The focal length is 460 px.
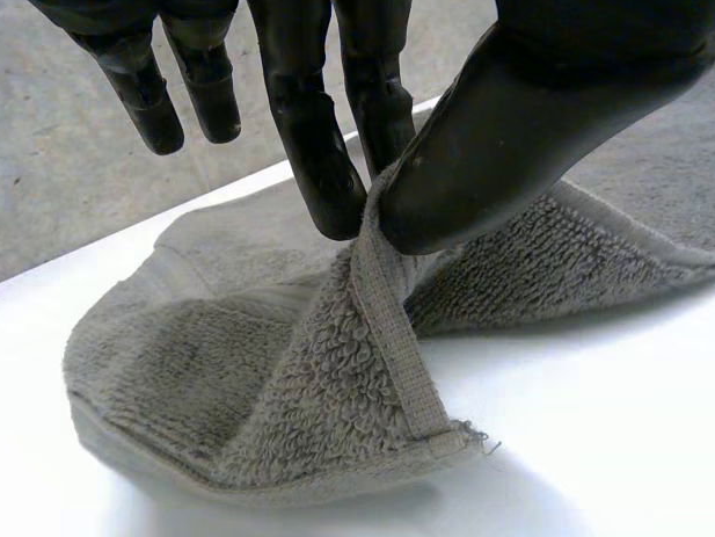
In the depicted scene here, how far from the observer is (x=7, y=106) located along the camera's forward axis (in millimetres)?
520

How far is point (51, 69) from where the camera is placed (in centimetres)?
54.0

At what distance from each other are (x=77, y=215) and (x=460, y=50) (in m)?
0.796

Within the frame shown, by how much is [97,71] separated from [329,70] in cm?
35.6

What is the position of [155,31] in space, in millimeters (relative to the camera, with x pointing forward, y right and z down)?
(603, -269, -315)

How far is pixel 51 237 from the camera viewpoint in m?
0.567

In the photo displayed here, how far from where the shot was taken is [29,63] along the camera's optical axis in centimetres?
52.7

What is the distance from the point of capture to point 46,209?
55.9cm

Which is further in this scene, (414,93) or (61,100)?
(414,93)

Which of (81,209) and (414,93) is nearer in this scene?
(81,209)

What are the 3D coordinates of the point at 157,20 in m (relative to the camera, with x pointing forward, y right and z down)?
(0.605, -0.268, -0.332)

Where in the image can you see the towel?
(311, 383)

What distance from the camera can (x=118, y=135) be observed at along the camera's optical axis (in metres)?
0.594

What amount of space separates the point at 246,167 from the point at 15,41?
307mm

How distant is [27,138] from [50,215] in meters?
0.092

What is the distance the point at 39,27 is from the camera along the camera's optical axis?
0.528 meters

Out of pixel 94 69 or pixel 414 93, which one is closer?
pixel 94 69

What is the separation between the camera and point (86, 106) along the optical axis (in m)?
0.568
